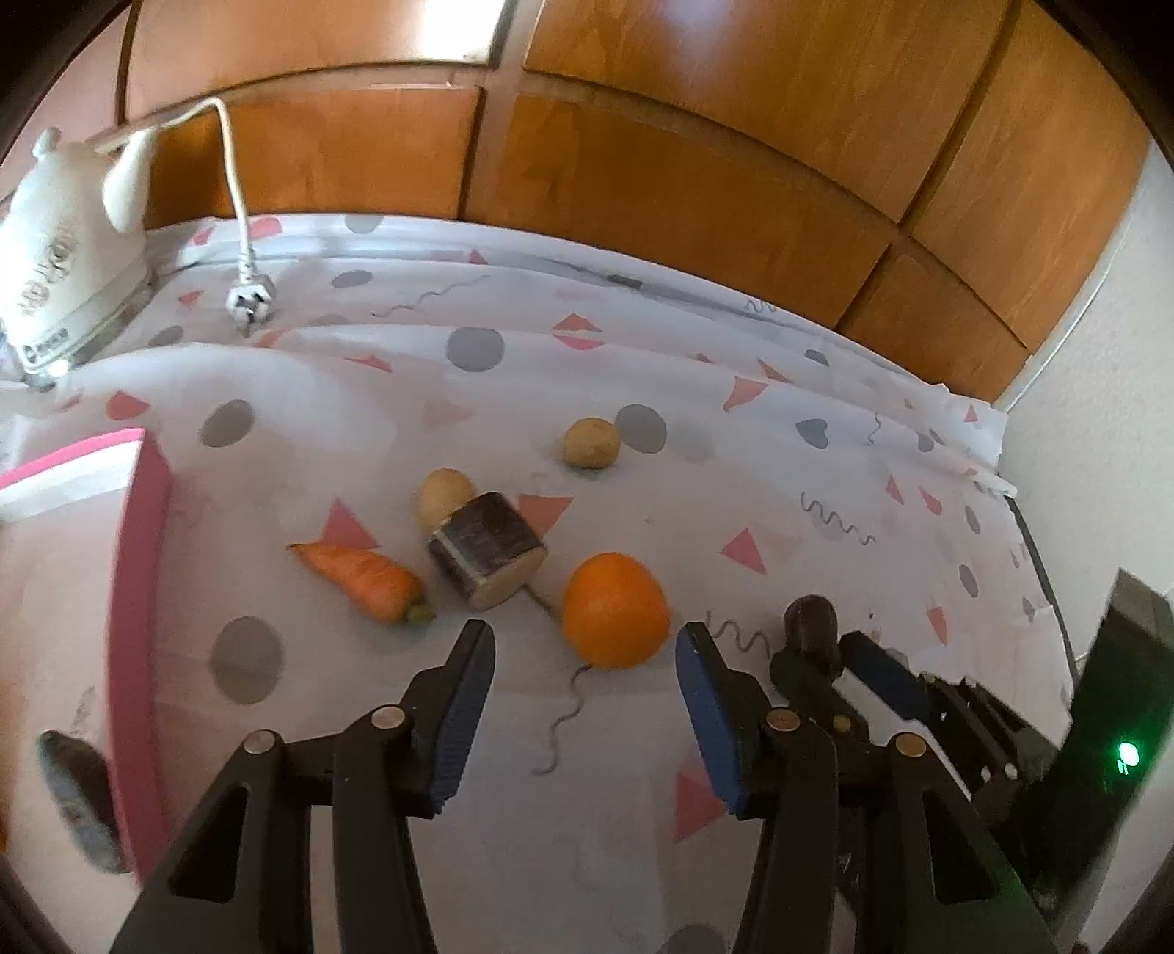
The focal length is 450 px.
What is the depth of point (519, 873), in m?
0.105
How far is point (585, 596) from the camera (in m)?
0.141
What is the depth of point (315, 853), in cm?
8.8
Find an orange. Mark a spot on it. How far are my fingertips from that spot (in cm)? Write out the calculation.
Where the fingertips would meet: at (582, 628), depth ≈ 13.1 cm
Orange: at (613, 604), depth ≈ 13.9 cm
Ahead = object depth − fingertip depth = 13.9 − 13.1 = 0.8 cm
Right of the fingertips ≈ 1.0 cm
Down from the fingertips ≈ -0.6 cm
Total distance = √(ahead² + right² + down²) = √(0.8² + 1.0² + (-0.6)²) = 1.4 cm
